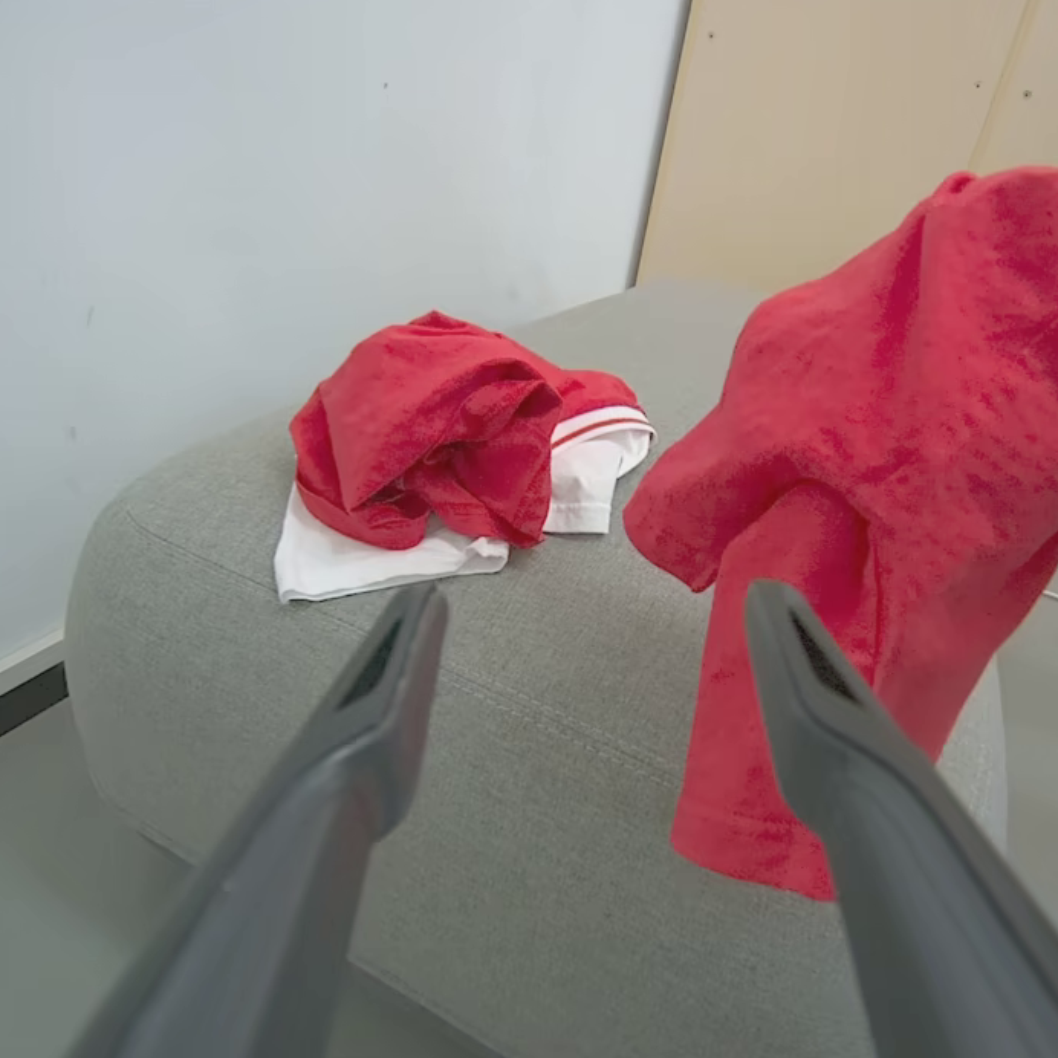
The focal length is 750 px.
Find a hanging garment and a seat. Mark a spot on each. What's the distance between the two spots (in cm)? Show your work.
Hanging garment: pixel (944, 389), depth ≈ 19.0 cm
Seat: pixel (516, 756), depth ≈ 35.2 cm
Offset in the image plane ≈ 18.6 cm
Depth offset = 35.2 − 19.0 = 16.2 cm
Distance = √(offset in the image plane² + depth offset²) = √(18.6² + 16.2²) = 24.7 cm
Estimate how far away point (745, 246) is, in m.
1.474
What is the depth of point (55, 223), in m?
0.556
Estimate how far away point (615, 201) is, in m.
1.427
